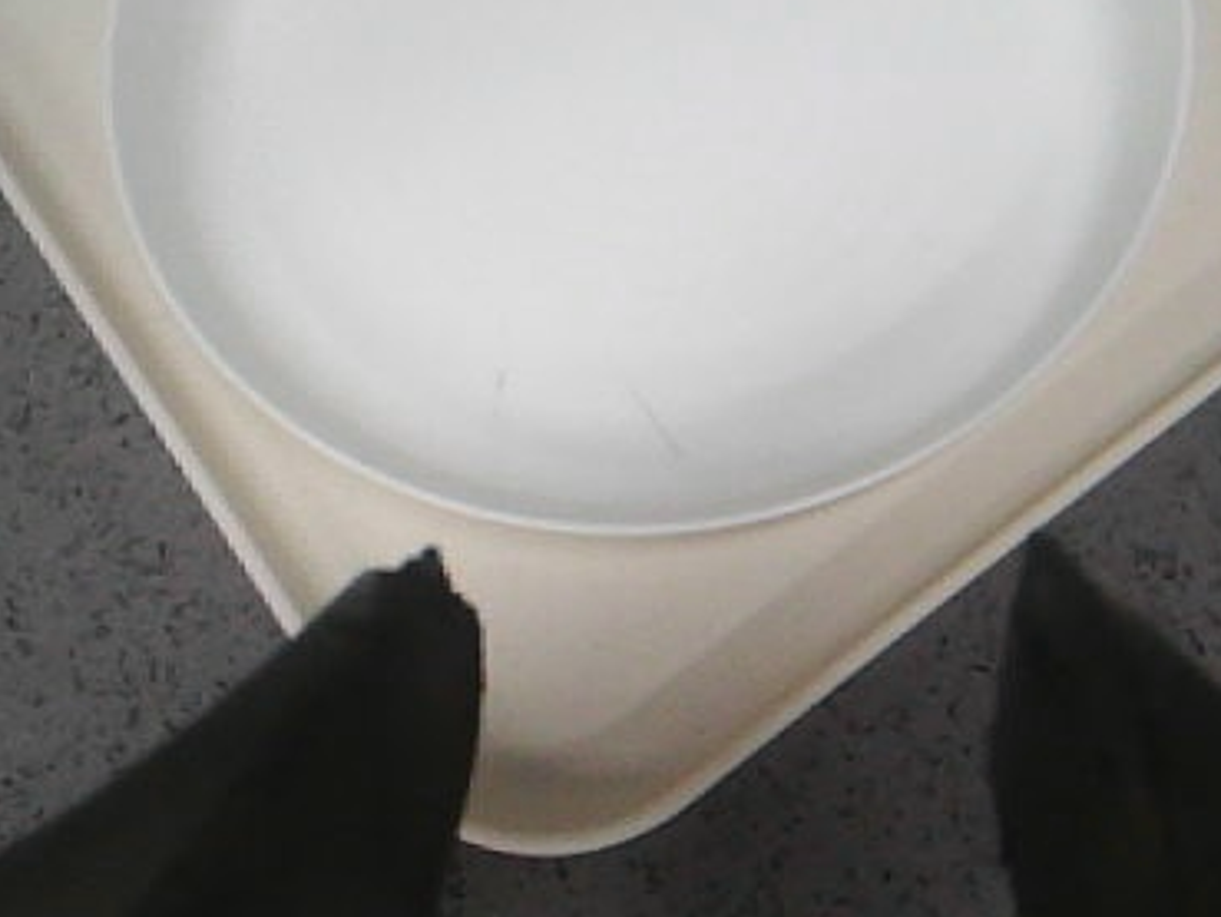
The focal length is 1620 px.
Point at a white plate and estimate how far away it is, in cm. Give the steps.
Pixel: (646, 100)
Opposite edges: (114, 62), (1186, 62)
Size in the image = 1186 - 114 = 1072 px
True size: about 18.4 cm
Depth = focal length * true size / size in the image = 1620 * 18.4 / 1072 = 27.8 cm
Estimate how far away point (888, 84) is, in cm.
29.1
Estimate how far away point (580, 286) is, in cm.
27.9
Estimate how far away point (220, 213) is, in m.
0.28
